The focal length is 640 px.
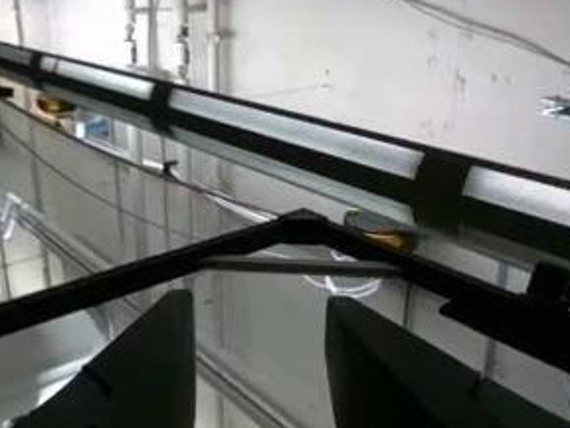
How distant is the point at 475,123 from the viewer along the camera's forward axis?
235.2cm

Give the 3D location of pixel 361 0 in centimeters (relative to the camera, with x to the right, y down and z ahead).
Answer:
(29.8, -85.1, 260.6)

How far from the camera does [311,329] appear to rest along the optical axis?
3294 millimetres

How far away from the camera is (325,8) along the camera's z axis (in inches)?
108.08

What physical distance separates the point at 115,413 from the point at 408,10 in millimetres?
2571

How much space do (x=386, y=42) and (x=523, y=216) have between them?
141.8 centimetres

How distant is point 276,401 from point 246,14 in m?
2.080

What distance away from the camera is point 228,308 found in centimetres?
376.1

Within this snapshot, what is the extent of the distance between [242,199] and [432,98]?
3.493 ft

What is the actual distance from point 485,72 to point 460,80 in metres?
0.099

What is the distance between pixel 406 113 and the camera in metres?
2.556

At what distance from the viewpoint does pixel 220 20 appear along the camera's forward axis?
321.1 centimetres

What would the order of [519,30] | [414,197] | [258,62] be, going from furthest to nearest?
[258,62], [519,30], [414,197]

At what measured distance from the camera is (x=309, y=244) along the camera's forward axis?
1.124 meters

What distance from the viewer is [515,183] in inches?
54.08

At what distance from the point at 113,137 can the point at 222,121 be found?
70.41 inches

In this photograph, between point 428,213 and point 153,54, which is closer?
point 428,213

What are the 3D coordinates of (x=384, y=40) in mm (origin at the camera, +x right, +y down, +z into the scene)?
(383, -678, 2562)

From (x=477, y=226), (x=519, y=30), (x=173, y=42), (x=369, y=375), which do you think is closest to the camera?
(x=369, y=375)

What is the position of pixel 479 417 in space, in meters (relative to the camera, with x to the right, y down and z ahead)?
(0.020, 0.021, 0.069)

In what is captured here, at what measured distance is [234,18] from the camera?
3.166 meters

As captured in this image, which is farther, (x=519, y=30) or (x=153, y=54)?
(x=153, y=54)

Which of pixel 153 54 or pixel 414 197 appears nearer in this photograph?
pixel 414 197
